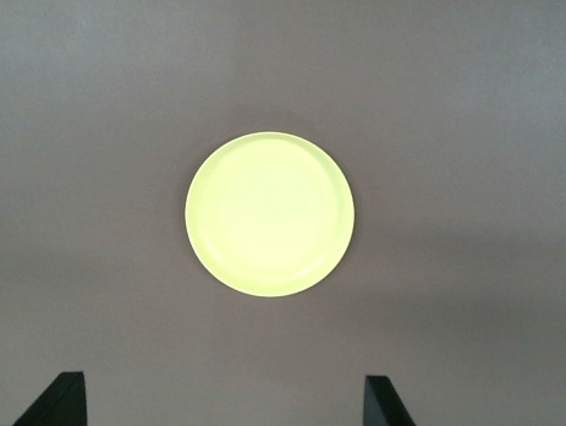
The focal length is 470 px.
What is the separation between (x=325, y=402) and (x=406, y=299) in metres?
0.164

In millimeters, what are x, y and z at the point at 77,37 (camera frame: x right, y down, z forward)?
(-225, -193, 507)

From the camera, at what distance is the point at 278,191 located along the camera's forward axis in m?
0.530

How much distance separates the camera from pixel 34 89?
20.38 inches

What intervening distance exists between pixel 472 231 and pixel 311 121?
0.727ft

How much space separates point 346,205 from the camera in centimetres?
52.7

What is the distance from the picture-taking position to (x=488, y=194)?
537 millimetres

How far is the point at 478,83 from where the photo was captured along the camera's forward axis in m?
0.514

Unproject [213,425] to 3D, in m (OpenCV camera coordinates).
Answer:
(-0.089, 0.271, 0.596)

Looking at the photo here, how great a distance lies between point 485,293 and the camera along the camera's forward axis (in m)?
0.559

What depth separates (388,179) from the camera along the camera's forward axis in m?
0.534

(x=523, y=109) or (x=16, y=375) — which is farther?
(x=16, y=375)

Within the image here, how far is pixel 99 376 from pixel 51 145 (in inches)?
11.49

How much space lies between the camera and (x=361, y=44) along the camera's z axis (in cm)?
50.7

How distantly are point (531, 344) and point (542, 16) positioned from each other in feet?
1.207

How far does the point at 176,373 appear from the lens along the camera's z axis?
1.913 ft

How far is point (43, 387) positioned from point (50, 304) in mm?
115

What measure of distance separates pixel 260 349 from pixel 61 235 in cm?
27.6

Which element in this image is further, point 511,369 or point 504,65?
point 511,369

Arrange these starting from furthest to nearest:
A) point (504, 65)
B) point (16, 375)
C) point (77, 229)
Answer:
point (16, 375) → point (77, 229) → point (504, 65)

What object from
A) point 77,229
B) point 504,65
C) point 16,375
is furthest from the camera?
point 16,375

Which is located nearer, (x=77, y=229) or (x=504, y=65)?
(x=504, y=65)

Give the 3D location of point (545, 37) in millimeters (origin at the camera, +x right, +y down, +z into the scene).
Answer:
(274, -183, 504)
